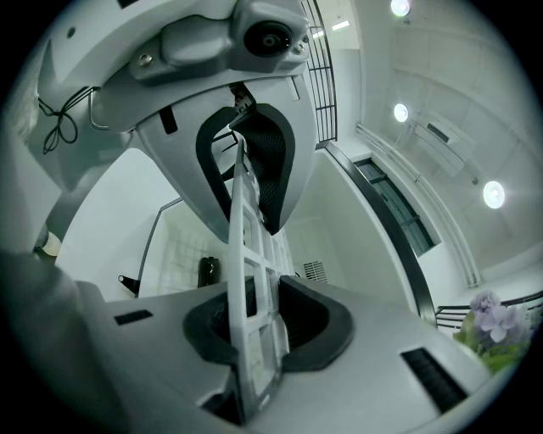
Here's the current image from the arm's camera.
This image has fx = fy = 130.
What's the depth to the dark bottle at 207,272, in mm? Roughly 325mm
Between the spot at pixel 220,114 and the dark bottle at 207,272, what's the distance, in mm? Roughly 381mm
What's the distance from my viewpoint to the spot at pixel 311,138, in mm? Roughly 92mm
